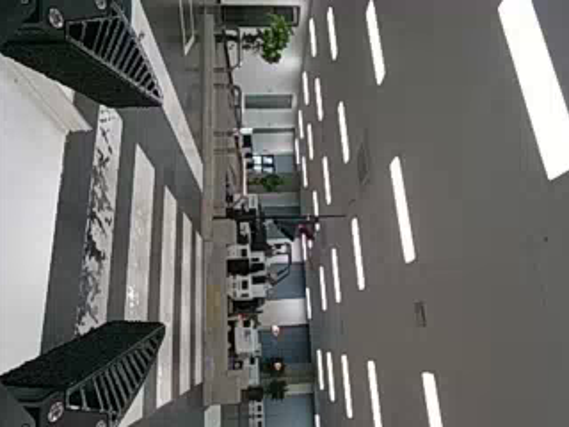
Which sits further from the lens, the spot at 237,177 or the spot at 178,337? the spot at 237,177
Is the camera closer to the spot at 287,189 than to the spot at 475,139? no
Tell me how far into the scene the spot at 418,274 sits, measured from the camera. approximately 414 centimeters
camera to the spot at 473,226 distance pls approximately 295 centimeters
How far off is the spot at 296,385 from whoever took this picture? approximately 1404 centimeters
